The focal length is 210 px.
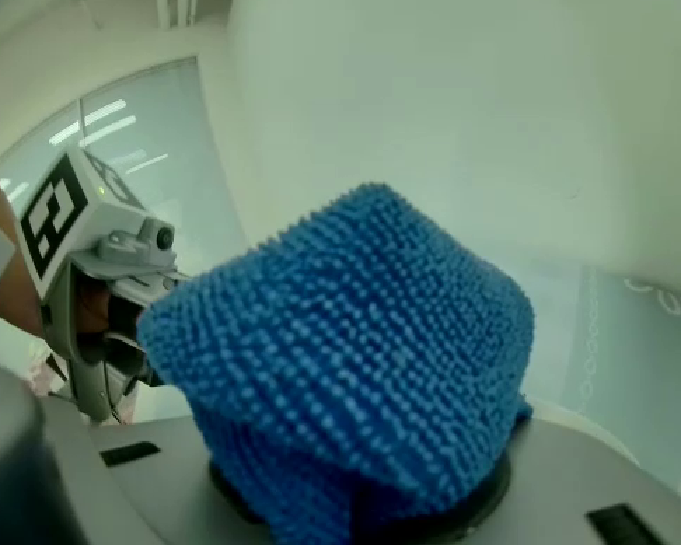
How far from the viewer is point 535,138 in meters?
0.214

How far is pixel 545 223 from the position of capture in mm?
252

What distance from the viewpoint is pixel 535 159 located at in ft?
0.749

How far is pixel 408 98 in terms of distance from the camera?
1.224 ft

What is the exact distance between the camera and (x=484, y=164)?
12.15 inches

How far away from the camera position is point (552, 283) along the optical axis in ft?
0.864

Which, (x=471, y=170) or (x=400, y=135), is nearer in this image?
(x=471, y=170)

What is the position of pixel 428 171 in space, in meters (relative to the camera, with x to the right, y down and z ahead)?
(0.190, -0.225, 0.418)

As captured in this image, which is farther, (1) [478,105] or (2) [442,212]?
(2) [442,212]

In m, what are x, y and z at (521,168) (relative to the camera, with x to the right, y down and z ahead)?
(0.292, -0.174, 0.254)

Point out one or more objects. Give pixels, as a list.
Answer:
- cloth [360, 342]

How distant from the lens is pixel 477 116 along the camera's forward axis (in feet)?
0.915

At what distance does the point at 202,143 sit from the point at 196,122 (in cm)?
18.6

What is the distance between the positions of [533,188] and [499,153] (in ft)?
0.273

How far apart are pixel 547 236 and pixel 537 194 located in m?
0.073

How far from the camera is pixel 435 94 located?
32.1 cm

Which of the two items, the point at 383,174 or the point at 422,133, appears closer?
the point at 422,133

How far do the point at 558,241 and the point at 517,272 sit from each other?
0.308 ft
